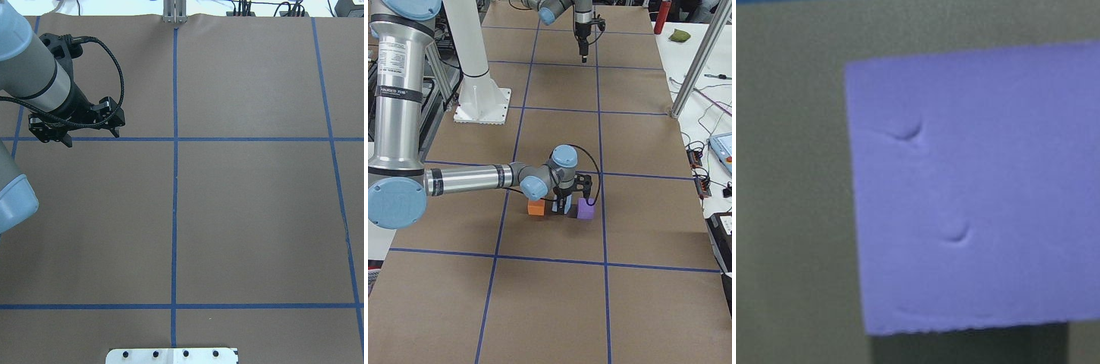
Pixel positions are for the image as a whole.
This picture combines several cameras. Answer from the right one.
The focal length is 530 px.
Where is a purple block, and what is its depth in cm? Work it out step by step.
Location: (993, 190)
Opposite edges: (986, 50), (1007, 326)
Apparent span = sqrt((1007 - 986)^2 + (326 - 50)^2) = 277 px
True span ≈ 6.0 cm
Depth = focal length * true span / apparent span = 530 * 6.0 / 277 = 11.5 cm
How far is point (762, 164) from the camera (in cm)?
17.6
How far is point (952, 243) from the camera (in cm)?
11.4
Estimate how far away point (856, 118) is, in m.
0.115
